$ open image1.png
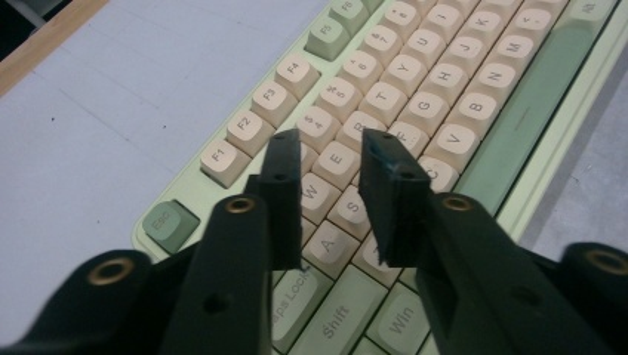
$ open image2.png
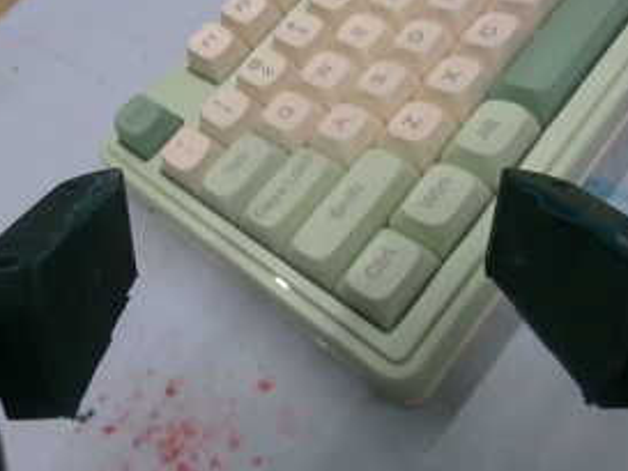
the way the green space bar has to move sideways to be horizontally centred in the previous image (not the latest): left.
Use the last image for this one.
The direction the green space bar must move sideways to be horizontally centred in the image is left.
